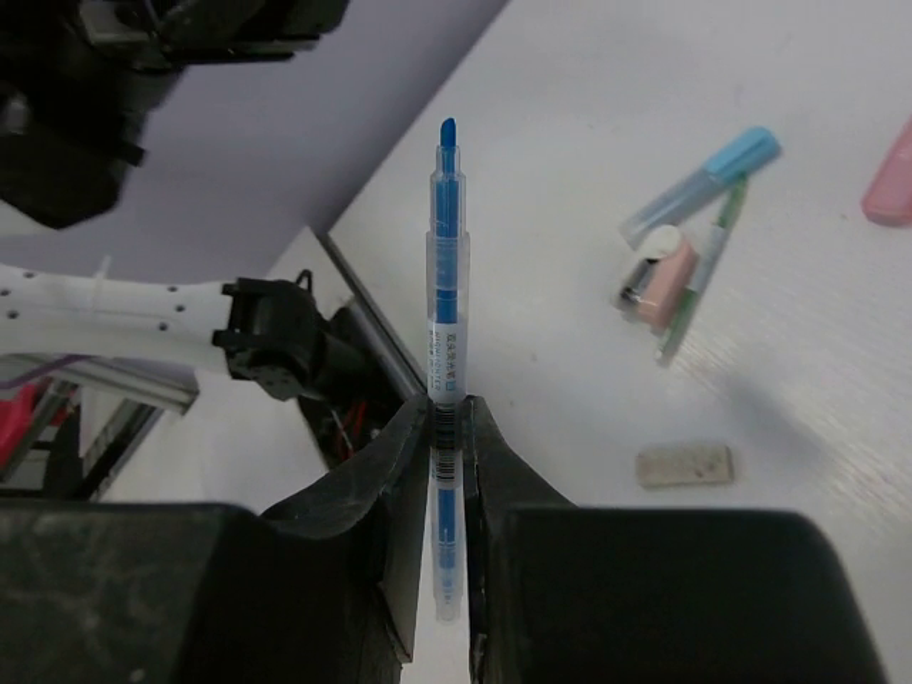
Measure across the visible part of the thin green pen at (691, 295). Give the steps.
Real size ≈ 13.8 cm
Edges: (661, 360), (746, 180)
Size in the image = sqrt((746 - 661)^2 + (360 - 180)^2) = 199 px
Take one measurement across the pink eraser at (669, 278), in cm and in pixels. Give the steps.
Real size ≈ 6.0 cm
Edges: (649, 322), (687, 241)
Size in the image = sqrt((687 - 649)^2 + (322 - 241)^2) = 89 px
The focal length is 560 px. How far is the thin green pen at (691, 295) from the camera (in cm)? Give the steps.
Depth = focal length * real size / size in the image = 560 * 13.8 / 199 = 38.8 cm
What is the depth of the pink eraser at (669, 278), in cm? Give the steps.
Depth = focal length * real size / size in the image = 560 * 6.0 / 89 = 37.8 cm
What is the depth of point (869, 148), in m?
0.339
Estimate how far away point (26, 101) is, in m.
0.241
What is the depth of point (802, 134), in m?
0.370
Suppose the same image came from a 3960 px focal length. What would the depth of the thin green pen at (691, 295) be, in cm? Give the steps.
Depth = focal length * real size / size in the image = 3960 * 13.8 / 199 = 274.6 cm
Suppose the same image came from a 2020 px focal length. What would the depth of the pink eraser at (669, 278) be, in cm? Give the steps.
Depth = focal length * real size / size in the image = 2020 * 6.0 / 89 = 136.2 cm
